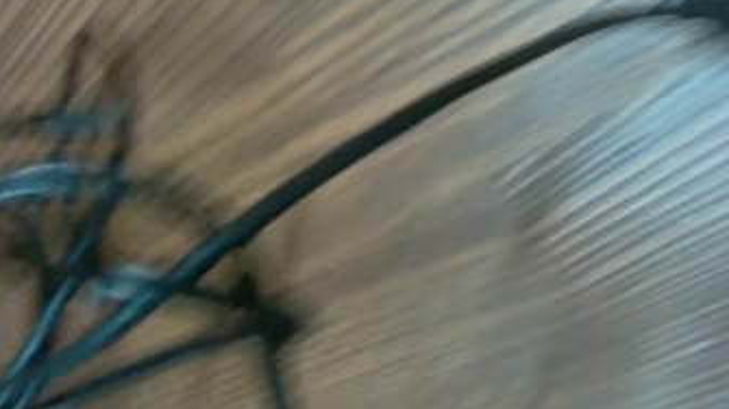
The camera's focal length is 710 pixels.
> For my depth test, please say which of point (455, 162) and point (216, 79) is the farther object. Tell me briefly.
I think point (216, 79).
> For my depth test, please say which of point (179, 40) and point (462, 66) is the farther object. Tell me briefly.
I think point (179, 40).
> For my depth test, please say which of point (199, 107) and point (473, 357) is the farther object. Tell me briefly.
I think point (199, 107).
> Next, the distance between point (455, 162) and point (473, 357). No need to be exact. Tell me briefly.
Roughly 6 cm.
> In this photo, does point (196, 81) lie less than 10 cm from the point the shot was taken from?
Nope
